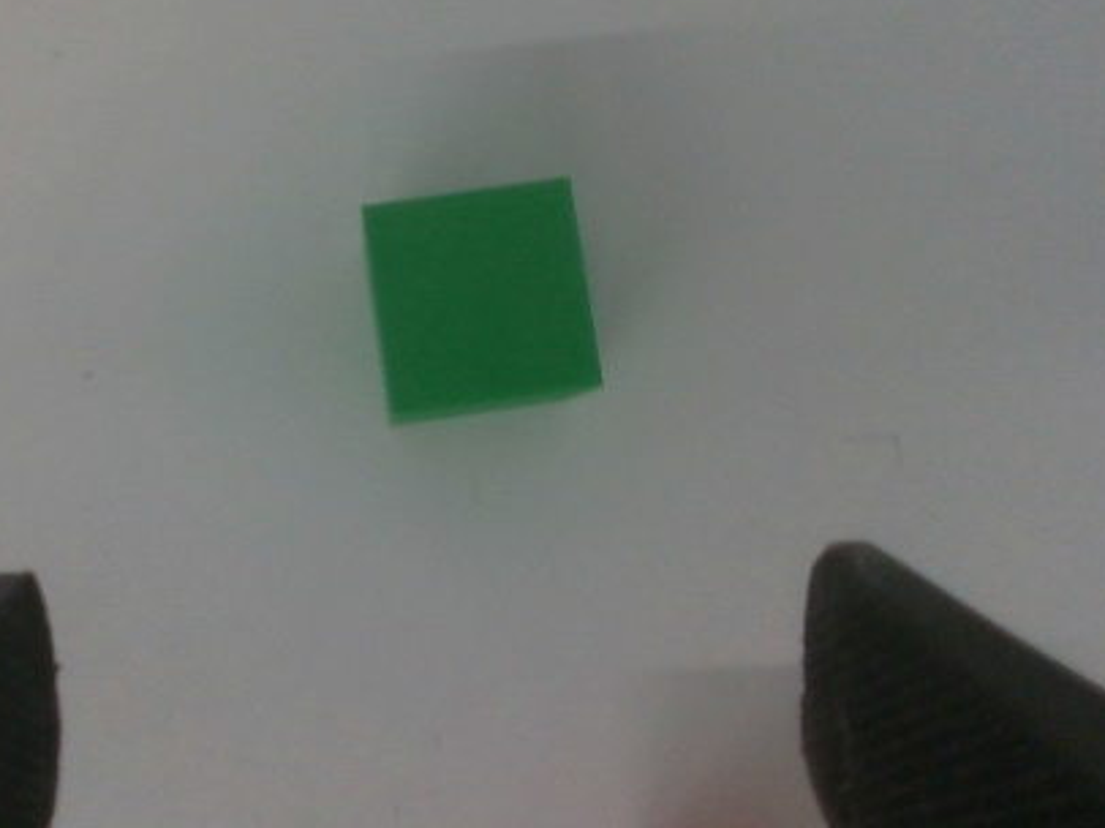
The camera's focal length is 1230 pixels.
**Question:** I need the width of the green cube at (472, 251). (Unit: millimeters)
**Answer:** Close to 48 mm.

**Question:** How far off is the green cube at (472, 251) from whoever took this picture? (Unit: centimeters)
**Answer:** Maybe 27.6 cm.

